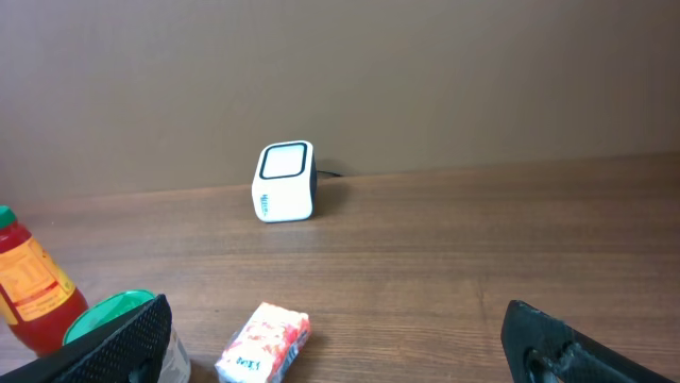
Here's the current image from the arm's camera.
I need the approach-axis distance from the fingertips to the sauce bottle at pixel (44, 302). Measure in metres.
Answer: Still 0.181 m.
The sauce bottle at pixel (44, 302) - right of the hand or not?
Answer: No
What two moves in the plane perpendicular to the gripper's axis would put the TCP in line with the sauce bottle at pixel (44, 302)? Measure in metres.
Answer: The gripper should go 0.284 m to the left and 0.165 m down.
